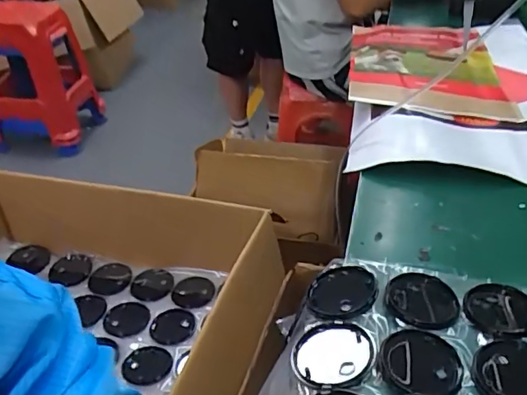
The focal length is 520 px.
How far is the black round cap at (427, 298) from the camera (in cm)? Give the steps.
Endpoints: (384, 301), (459, 301)
Real size ~ 7.8 cm
Apparent size = 459 - 384 = 75 px
Depth = focal length * real size / apparent size = 520 * 7.8 / 75 = 54.1 cm
